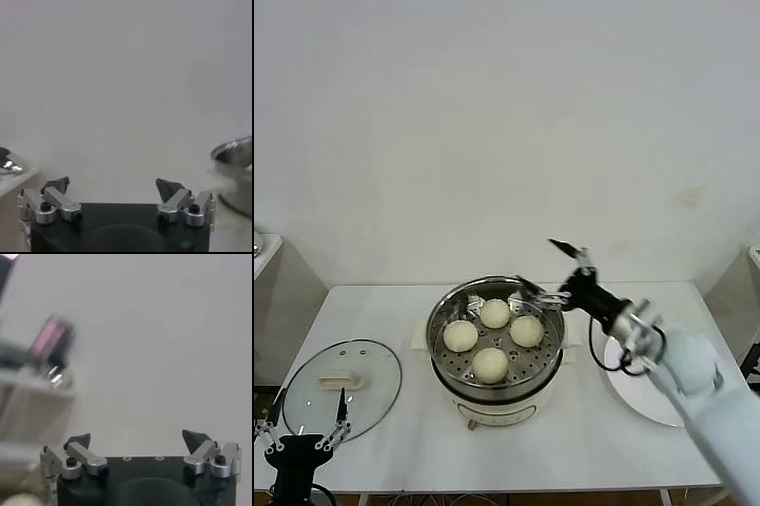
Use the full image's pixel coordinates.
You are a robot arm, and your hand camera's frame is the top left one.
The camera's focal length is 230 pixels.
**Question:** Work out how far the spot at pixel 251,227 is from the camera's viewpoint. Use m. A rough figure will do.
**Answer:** It's about 0.33 m away.

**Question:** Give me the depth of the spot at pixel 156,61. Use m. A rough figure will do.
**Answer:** Roughly 0.73 m.

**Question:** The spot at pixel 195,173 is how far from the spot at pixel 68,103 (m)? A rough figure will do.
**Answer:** It's about 0.47 m.

